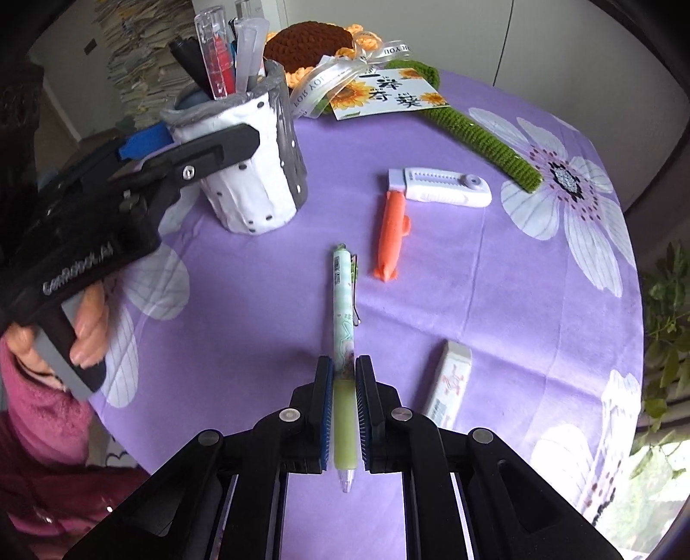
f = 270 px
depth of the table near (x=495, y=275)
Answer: approx. 15.1 cm
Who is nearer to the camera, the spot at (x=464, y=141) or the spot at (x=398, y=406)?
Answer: the spot at (x=398, y=406)
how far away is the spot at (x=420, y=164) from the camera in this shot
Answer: approx. 19.2 cm
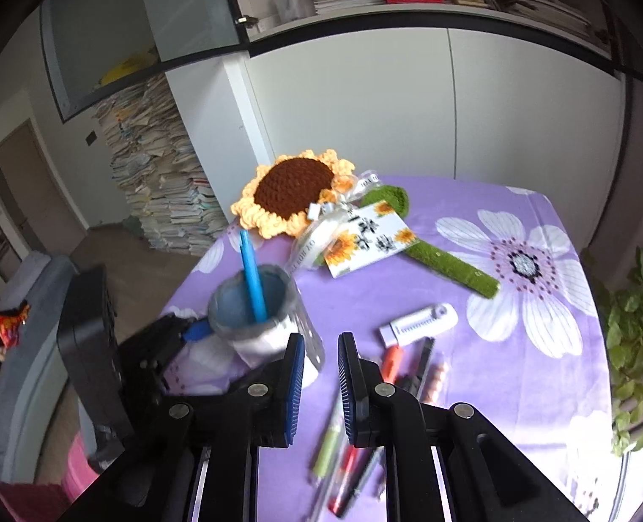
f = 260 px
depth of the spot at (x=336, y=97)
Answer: approx. 56.0 cm
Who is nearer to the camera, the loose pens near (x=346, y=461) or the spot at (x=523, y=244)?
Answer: the loose pens near (x=346, y=461)
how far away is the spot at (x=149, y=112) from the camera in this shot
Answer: approx. 75.6 cm
